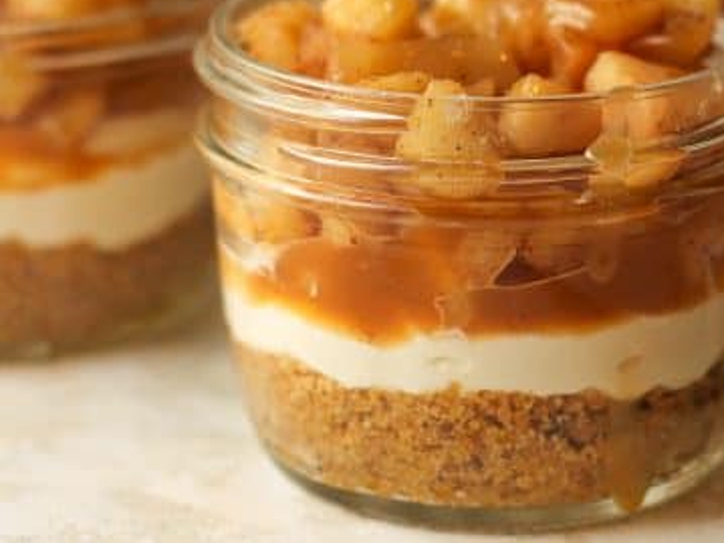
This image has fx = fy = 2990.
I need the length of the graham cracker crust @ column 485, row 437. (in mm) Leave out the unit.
66
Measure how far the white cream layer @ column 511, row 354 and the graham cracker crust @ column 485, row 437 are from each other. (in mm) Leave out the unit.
13
